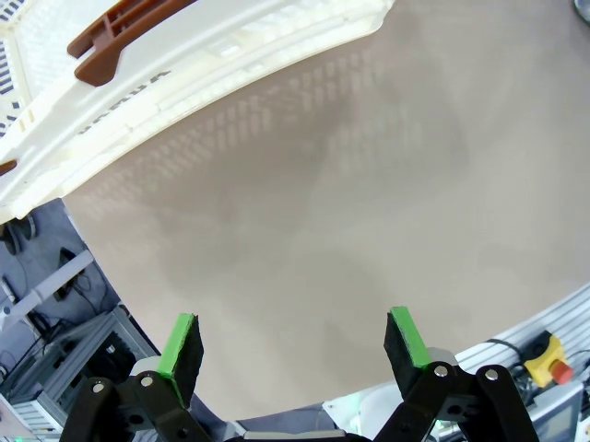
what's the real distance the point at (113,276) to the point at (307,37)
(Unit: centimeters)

~32.8 centimeters

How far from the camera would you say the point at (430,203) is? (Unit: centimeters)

The camera is 29.7 centimeters from the point at (430,203).

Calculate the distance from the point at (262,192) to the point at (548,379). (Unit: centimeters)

Approximately 61.0 centimeters.

